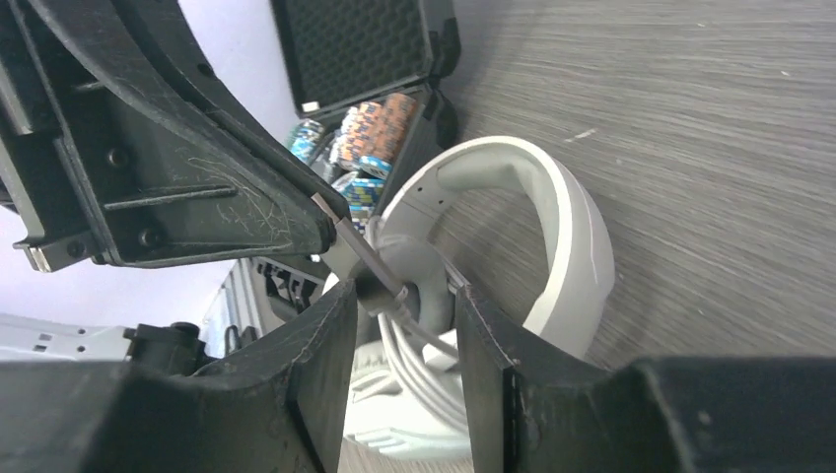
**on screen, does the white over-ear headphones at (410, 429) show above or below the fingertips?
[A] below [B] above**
A

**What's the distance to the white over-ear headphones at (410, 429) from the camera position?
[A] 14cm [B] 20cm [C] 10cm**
B

